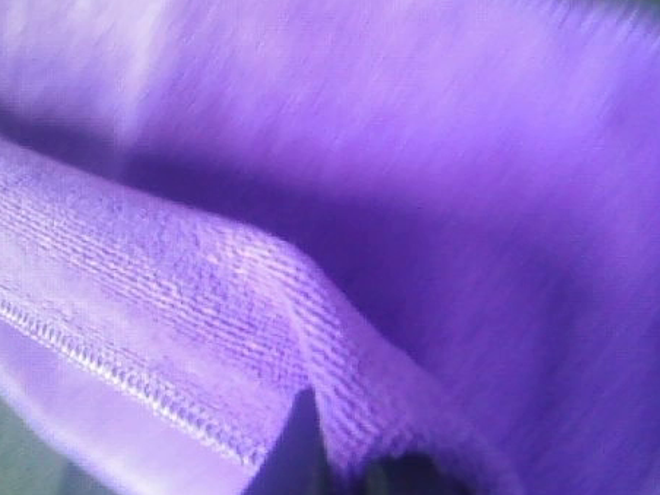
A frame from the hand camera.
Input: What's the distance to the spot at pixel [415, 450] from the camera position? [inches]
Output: That's 3.7 inches.
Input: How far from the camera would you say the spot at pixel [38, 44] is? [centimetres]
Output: Looks like 22.5 centimetres.
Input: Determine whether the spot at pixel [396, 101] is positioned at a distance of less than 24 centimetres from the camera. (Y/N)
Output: Y.
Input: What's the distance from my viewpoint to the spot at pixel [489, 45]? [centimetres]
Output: 16.5 centimetres or so.
